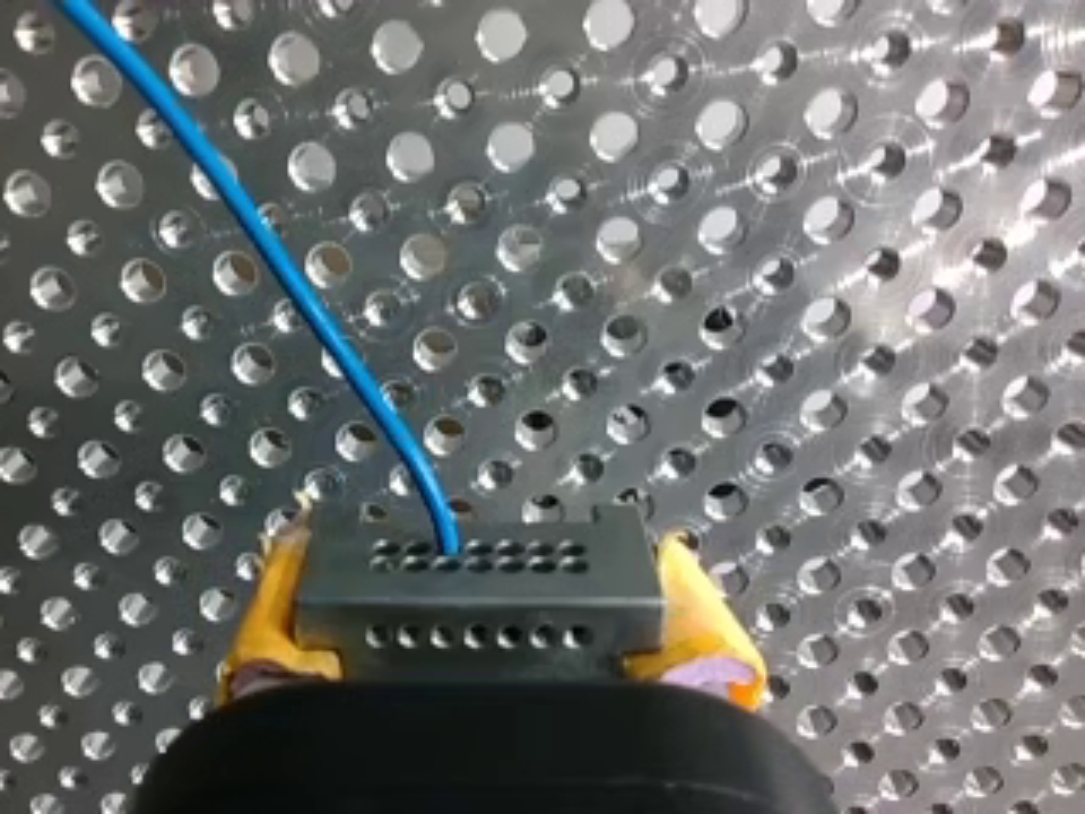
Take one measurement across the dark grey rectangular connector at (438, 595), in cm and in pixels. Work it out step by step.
Physical span ≈ 4.1 cm
Opposite edges: (299, 599), (658, 590)
Span in the image = sqrt((658 - 299)^2 + (599 - 590)^2) = 359 px
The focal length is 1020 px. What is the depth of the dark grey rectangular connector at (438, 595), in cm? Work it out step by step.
Depth = focal length * physical span / span in the image = 1020 * 4.1 / 359 = 11.6 cm
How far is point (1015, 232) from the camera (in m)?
0.199
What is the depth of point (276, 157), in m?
0.205
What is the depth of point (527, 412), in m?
0.222
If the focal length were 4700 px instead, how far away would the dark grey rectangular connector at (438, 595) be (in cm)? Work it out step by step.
Depth = focal length * physical span / span in the image = 4700 * 4.1 / 359 = 53.7 cm
